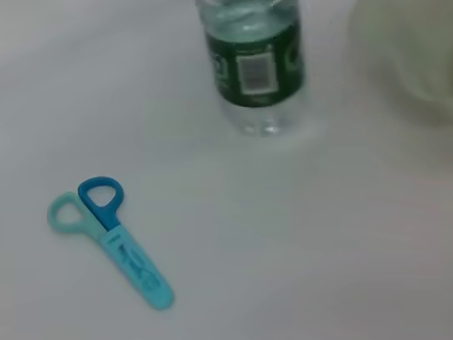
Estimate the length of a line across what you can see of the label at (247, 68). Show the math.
True span ≈ 5.3 cm
Edge pixels: (215, 73), (303, 61)
Apparent span = √((303 - 215)² + (73 - 61)²) = 89 px
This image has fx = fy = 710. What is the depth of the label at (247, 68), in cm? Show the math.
Depth = focal length × true span / apparent span = 710 × 5.3 / 89 = 42.3 cm
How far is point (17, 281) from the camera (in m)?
0.434
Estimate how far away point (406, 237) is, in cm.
38.1
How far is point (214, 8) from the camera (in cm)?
40.4
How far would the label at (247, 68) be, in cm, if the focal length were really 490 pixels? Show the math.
Depth = focal length × true span / apparent span = 490 × 5.3 / 89 = 29.2 cm
